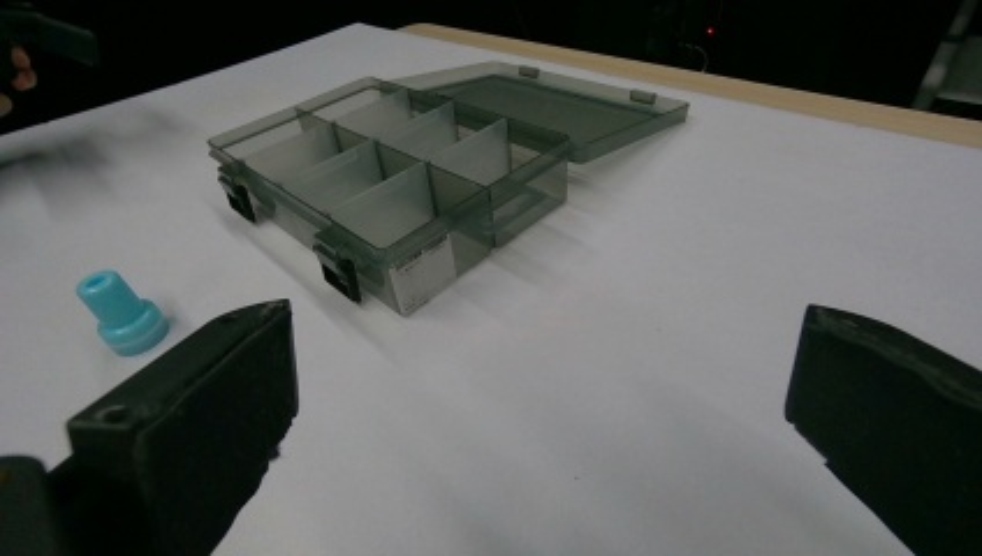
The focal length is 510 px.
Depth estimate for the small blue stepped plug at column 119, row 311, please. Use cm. about 23.0cm
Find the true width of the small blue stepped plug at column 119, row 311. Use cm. about 2.4cm
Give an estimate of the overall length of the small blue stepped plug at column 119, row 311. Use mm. about 42mm
